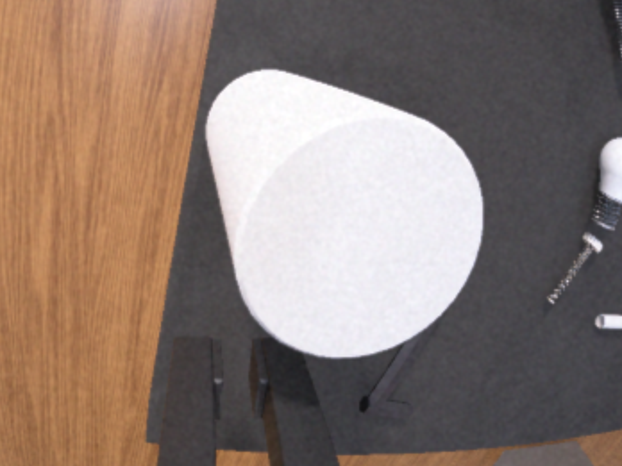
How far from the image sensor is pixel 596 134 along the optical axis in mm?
156

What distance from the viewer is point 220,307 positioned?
14.4 centimetres

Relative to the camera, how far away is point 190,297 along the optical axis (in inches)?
5.49

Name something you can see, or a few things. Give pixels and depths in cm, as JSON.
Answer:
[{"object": "bulb", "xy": [617, 179], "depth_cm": 14.9}, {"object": "bolt", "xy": [574, 265], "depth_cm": 17.3}, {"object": "cylinder", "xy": [340, 213], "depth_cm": 5.5}]

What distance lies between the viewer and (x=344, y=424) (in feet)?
0.598

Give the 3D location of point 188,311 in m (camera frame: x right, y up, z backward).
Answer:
(-0.039, -0.026, -0.141)

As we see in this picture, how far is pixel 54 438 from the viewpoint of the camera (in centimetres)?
115.4

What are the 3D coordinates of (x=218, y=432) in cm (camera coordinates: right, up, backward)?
(-3.4, -8.1, -16.8)

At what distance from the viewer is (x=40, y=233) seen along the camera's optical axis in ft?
2.949

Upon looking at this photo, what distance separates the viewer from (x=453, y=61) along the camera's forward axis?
130 millimetres

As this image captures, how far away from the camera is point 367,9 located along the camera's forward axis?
4.64 inches
